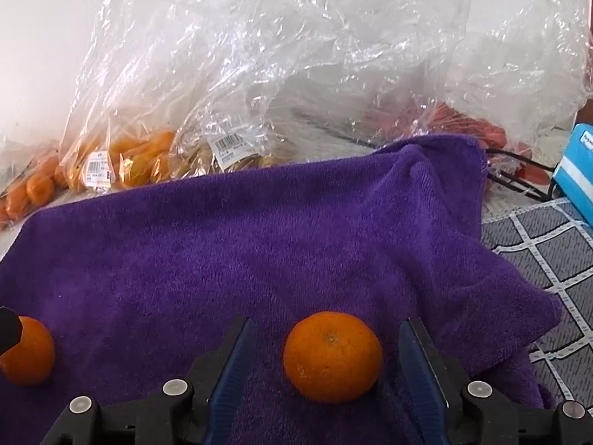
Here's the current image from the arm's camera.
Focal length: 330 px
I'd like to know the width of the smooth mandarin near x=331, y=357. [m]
0.041
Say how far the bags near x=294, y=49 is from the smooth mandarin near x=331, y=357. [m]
0.207
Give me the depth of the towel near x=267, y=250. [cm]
20.9
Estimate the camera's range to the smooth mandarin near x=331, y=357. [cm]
12.4
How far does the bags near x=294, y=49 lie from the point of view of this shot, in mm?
214
